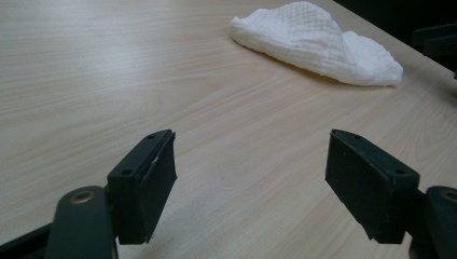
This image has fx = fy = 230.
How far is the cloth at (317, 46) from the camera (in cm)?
25.6
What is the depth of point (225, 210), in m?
0.145
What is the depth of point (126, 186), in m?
0.066
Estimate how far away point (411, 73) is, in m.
0.398
